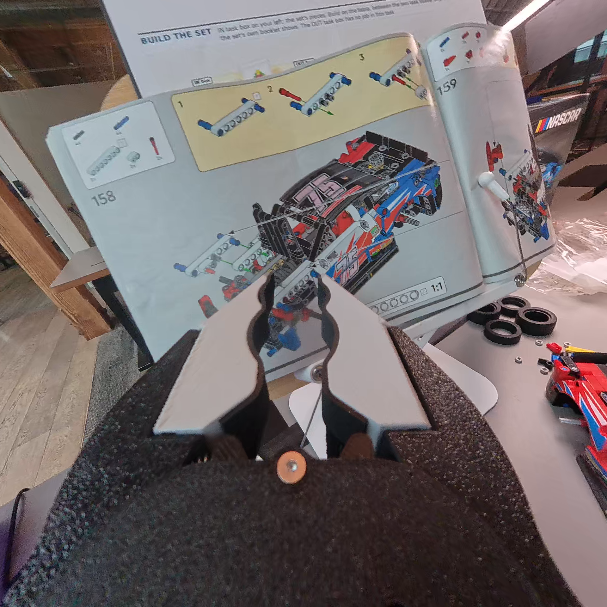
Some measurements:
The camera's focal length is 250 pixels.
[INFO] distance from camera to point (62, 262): 1.863 m.
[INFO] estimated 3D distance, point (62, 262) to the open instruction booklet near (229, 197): 2.424 m.
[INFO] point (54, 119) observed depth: 2.485 m.
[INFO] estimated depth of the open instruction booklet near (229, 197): 0.163 m.
